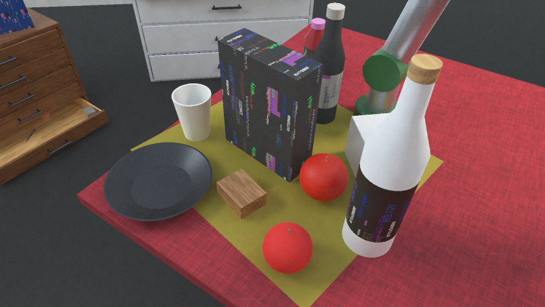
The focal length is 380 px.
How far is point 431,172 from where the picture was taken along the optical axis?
0.679 m

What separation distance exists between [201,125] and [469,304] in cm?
50.9

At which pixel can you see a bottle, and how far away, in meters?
(332,63), 0.673 meters

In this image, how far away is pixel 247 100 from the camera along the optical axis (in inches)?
24.13

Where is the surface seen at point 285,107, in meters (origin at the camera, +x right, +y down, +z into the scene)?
(0.019, -0.068, 0.555)

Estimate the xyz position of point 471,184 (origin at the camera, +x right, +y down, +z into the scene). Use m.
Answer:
(0.350, 0.055, 0.659)

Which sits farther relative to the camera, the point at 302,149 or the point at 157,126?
the point at 157,126

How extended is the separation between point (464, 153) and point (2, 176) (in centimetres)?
165.8

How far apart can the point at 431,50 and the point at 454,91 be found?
1762 millimetres

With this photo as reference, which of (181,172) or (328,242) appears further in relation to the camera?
(181,172)

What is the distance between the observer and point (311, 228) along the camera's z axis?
586mm

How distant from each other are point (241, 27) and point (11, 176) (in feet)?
4.105

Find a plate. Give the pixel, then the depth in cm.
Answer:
(157, 181), 64.2 cm

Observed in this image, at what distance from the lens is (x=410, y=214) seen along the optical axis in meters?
0.609

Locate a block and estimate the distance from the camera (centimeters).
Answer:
(241, 194), 59.6 centimeters

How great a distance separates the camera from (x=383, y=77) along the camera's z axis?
676 mm

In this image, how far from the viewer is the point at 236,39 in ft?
1.921

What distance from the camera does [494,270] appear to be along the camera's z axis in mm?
541

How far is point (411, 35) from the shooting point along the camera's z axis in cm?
61.6

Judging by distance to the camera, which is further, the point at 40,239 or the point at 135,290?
the point at 40,239
